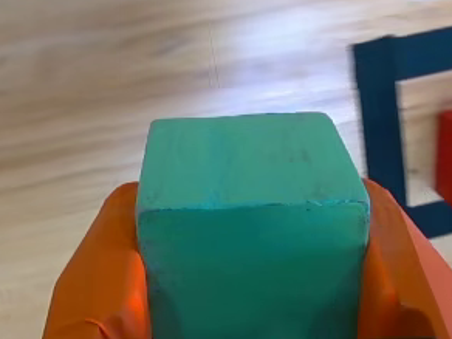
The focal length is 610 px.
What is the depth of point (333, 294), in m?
0.119
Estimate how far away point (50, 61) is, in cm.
25.9
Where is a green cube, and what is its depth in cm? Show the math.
Pixel: (251, 232)
Opposite edges: (139, 242), (369, 234)
Size in pixels = sqrt((369 - 139)^2 + (242 - 234)^2) = 230 px
Actual size: about 4.3 cm
Depth = focal length * actual size / size in pixels = 610 * 4.3 / 230 = 11.4 cm
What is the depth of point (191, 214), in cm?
11.1
